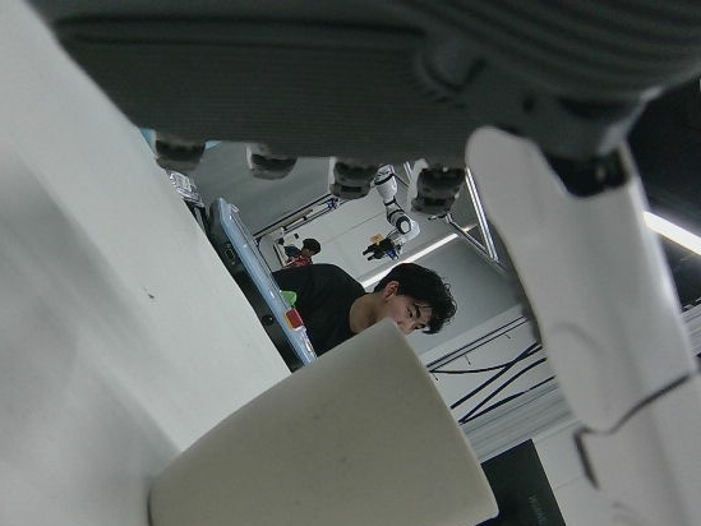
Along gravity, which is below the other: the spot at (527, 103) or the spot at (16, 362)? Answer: spot at (16, 362)
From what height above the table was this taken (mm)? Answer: 92
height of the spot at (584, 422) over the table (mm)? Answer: 115
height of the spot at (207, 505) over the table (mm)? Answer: 24
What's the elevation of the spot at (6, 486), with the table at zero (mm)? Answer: 0
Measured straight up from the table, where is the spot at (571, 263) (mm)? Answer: 121
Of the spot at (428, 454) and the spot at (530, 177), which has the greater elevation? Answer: spot at (530, 177)
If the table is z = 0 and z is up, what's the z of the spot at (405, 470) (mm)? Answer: 87
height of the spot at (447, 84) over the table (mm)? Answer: 118
